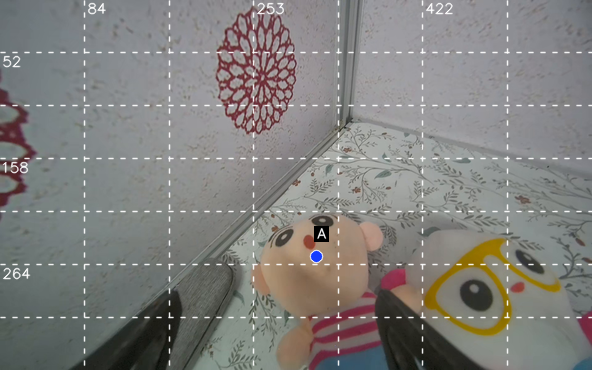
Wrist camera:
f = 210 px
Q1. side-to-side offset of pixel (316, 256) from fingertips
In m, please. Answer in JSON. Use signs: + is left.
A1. {"left_m": -0.031}

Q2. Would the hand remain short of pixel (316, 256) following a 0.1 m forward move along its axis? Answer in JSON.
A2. {"answer": false}

